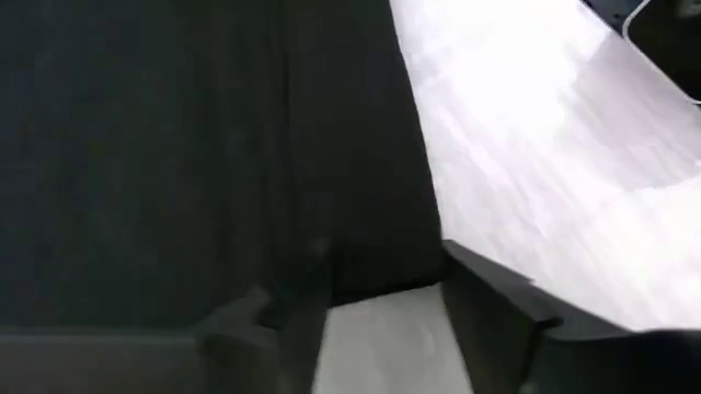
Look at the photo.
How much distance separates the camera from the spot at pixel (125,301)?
11.9 centimetres.
